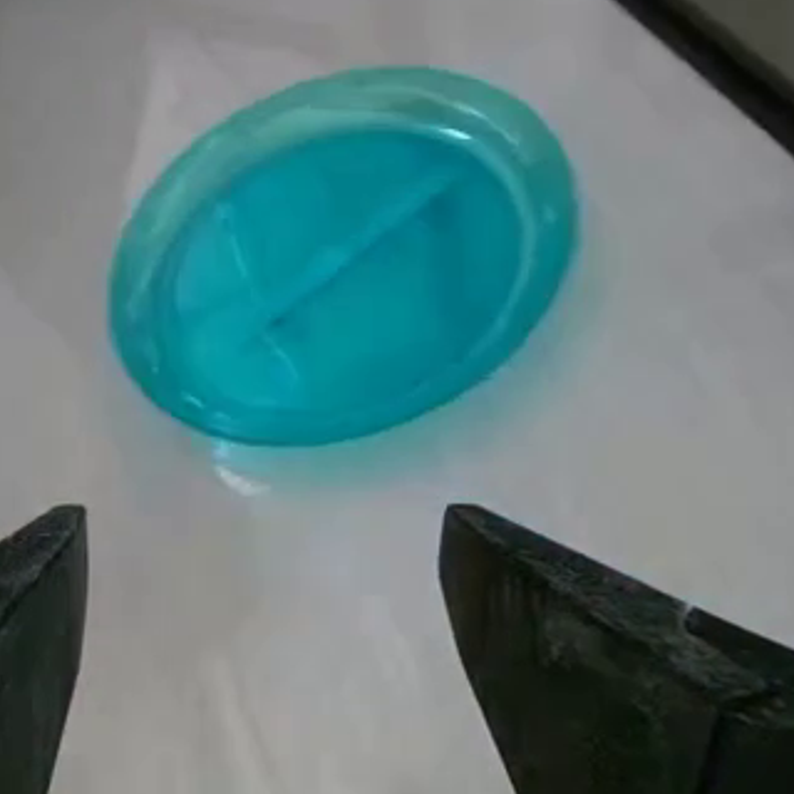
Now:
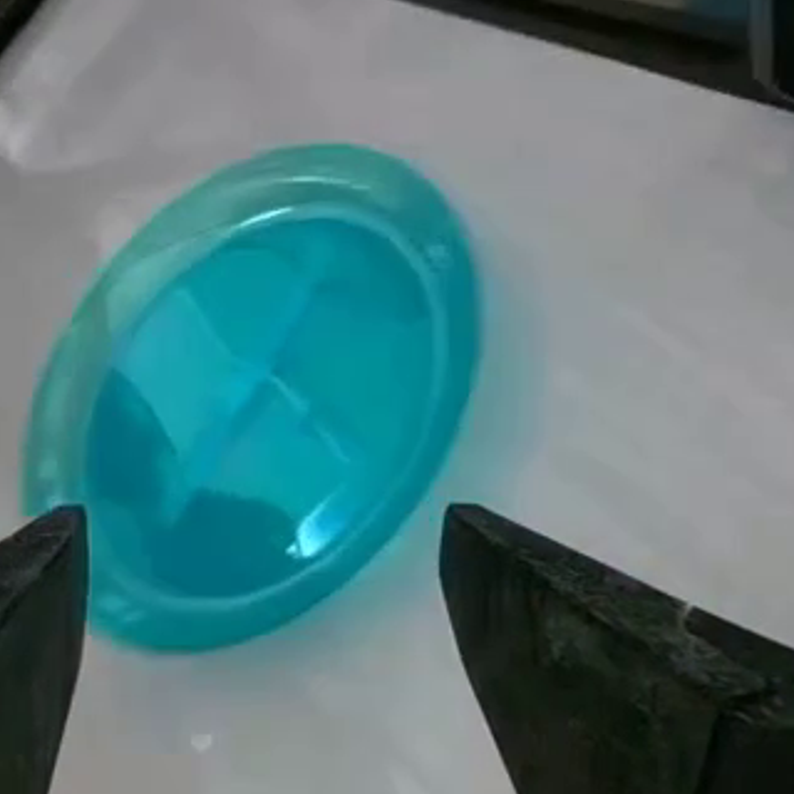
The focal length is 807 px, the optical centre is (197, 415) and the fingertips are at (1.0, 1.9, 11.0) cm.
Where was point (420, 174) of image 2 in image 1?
[559, 144]
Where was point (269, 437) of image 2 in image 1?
[338, 309]
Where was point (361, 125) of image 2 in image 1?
[522, 77]
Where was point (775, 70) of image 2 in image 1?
out of view
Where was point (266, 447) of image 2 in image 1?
[333, 315]
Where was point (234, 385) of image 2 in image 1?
[324, 253]
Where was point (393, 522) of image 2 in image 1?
[429, 403]
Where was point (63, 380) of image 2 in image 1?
[178, 187]
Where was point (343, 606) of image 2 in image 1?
[368, 455]
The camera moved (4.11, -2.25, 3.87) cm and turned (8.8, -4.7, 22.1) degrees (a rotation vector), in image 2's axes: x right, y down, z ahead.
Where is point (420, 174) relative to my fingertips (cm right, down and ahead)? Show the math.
Same point in image 1: (559, 144)
Lens distortion: small
Without the rotation = (559, 144) rotated by (-8.8, 4.7, -22.1) degrees = (514, 142)
Disparity in x = 514 − 420 = 94 px
Pixels from centre = 514 − 197 = 317 px
Depth = (focal length × move right − pixels from centre × move ahead) / disparity = (807 × 4.11 − 317 × 3.87) / 94 = (3316.77 − 1226.79) / 94 = 2089.98 / 94 = 22.2 cm
Right of the camera = (x − centre x) × depth / focal length = (420 − 197) × 22.2 / 807 = 6.1 cm
Down from the camera = (y − centre y) × depth / focal length = (174 − 415) × 22.2 / 807 = -6.6 cm
From the fingertips = (right, down, depth) − fingertips = (6.1, -6.6, 22.2) − (1.0, 1.9, 11.0) = (5.1, -8.5, 11.2) cm
Between the fingers? no
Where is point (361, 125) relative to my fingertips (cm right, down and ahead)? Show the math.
Same point in image 1: (522, 77)
Lens distortion: small
Without the rotation = (522, 77) rotated by (-8.8, 4.7, -22.1) degrees = (452, 100)
Disparity in x = 452 − 361 = 91 px
Pixels from centre = 452 − 197 = 255 px
Depth = (focal length × move right − pixels from centre × move ahead) / disparity = (807 × 4.11 − 255 × 3.87) / 91 = (3316.77 − 986.85) / 91 = 2329.92 / 91 = 25.6 cm
Right of the camera = (x − centre x) × depth / focal length = (361 − 197) × 25.6 / 807 = 5.2 cm
Down from the camera = (y − centre y) × depth / focal length = (125 − 415) × 25.6 / 807 = -9.2 cm
From the fingertips = (right, down, depth) − fingertips = (5.2, -9.2, 25.6) − (1.0, 1.9, 11.0) = (4.2, -11.1, 14.6) cm
Between the fingers? no
